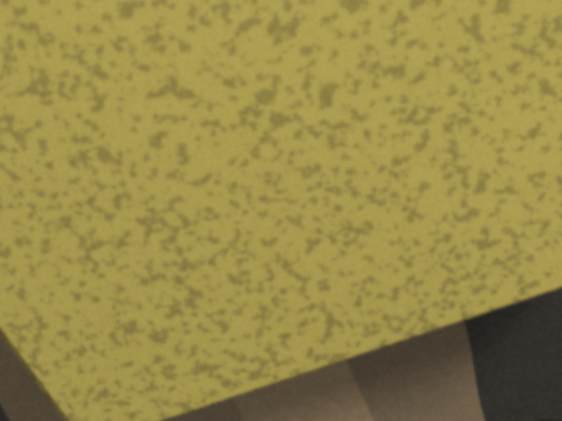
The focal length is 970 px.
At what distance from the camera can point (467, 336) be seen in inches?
7.08

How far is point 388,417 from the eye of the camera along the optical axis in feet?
0.624

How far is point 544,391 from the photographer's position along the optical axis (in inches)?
7.41

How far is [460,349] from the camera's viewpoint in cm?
18.2
